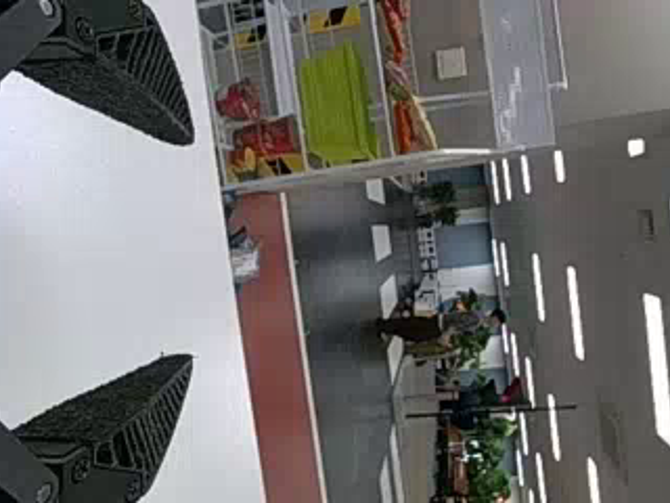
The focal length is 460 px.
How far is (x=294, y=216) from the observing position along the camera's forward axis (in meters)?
3.49

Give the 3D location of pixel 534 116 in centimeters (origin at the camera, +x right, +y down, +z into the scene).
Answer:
(67.9, -45.9, 148.5)

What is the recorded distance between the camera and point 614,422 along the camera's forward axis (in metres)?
4.93

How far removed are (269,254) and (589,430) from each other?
553.8 centimetres

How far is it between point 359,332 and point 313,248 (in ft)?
5.21

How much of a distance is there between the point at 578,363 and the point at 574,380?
0.51m

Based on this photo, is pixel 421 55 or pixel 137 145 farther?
pixel 421 55

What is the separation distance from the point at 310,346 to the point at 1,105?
3.29 meters

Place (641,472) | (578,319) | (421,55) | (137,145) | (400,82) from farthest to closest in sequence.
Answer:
1. (578,319)
2. (641,472)
3. (421,55)
4. (400,82)
5. (137,145)

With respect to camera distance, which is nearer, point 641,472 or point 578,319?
point 641,472

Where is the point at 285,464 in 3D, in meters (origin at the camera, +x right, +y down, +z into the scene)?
(-0.287, 1.258, 2.706)

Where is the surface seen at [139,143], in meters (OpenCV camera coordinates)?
(-0.165, -0.092, 0.396)

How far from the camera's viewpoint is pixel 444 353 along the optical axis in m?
8.56

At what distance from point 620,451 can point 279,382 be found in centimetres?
435.7

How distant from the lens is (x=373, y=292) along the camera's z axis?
6359mm

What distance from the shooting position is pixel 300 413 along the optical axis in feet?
10.02

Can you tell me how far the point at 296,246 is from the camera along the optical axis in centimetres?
343.9

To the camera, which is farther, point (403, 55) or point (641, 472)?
point (641, 472)

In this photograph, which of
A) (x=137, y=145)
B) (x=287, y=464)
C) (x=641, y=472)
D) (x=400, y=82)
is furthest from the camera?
(x=641, y=472)

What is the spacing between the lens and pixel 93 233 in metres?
0.34

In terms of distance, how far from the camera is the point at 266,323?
273.5cm

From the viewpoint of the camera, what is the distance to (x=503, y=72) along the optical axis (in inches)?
58.19

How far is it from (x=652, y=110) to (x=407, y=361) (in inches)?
278.90
